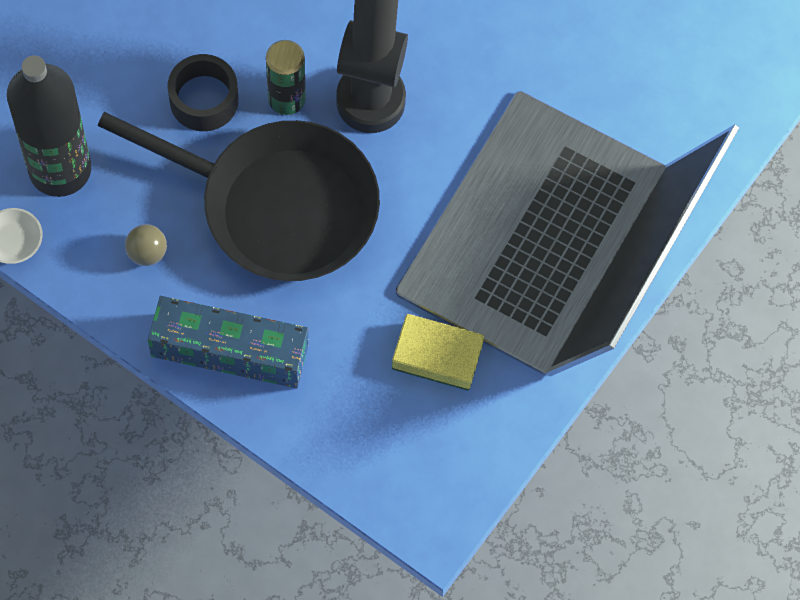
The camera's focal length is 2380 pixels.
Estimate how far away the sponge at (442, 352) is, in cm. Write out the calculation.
Actual span ≈ 10.8 cm
Edges: (398, 341), (476, 362)
Apparent span = √((476 - 398)² + (362 - 341)²) = 81 px
Distance from the camera = focal length · actual span / apparent span = 2380 · 10.8 / 81 = 317.3 cm
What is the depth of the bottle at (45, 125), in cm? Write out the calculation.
Actual span ≈ 8.7 cm
Edges: (17, 134), (80, 116)
Apparent span = √((80 - 17)² + (134 - 116)²) = 66 px
Distance from the camera = focal length · actual span / apparent span = 2380 · 8.7 / 66 = 313.7 cm
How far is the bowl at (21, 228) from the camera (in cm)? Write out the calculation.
Actual span ≈ 7.4 cm
Edges: (21, 209), (21, 261)
Apparent span = 261 - 209 = 52 px
Distance from the camera = focal length · actual span / apparent span = 2380 · 7.4 / 52 = 338.7 cm
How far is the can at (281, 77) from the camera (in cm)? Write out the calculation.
Actual span ≈ 5.0 cm
Edges: (267, 78), (304, 76)
Apparent span = √((304 - 267)² + (78 - 76)²) = 37 px
Distance from the camera = focal length · actual span / apparent span = 2380 · 5.0 / 37 = 321.6 cm
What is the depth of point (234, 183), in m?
3.30
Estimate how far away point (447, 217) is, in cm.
327.8
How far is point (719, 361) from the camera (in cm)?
391.3
